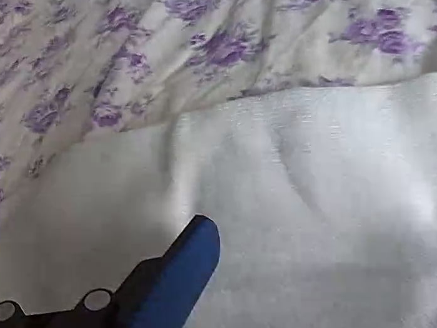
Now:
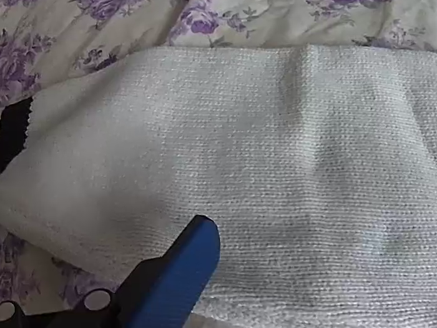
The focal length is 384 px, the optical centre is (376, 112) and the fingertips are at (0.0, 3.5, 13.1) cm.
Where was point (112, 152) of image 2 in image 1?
[45, 243]
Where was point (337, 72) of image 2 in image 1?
[203, 131]
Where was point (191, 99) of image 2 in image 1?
[95, 186]
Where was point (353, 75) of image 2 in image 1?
[217, 131]
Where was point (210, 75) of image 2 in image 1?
[108, 161]
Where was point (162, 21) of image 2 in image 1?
[82, 123]
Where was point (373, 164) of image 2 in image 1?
[237, 213]
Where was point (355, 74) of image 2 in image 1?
[219, 129]
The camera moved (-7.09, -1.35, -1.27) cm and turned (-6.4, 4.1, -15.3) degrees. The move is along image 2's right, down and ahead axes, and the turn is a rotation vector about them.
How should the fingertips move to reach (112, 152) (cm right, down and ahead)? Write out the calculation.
Same point in image 1: (45, 243)
Lens distortion: too large to triangulate
Depth by eye ≈ 12.9 cm
Right of the camera ≈ -10.7 cm
Down from the camera ≈ 1.6 cm
From the fingertips = (right, down, depth) - fingertips = (-10.7, 1.6, 12.9) - (0.0, 3.5, 13.1) = (-10.7, -1.9, -0.2) cm
Would closing now pinch that exact spot? no
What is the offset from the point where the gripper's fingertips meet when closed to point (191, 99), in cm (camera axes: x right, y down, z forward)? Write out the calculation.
Same point in image 1: (95, 186)
Lens distortion: too large to triangulate
Depth by eye ≈ 15.2 cm
Right of the camera ≈ -8.0 cm
Down from the camera ≈ -0.6 cm
From the fingertips = (right, down, depth) - fingertips = (-8.0, -0.6, 15.2) - (0.0, 3.5, 13.1) = (-8.0, -4.1, 2.1) cm
Would closing now pinch that exact spot? no
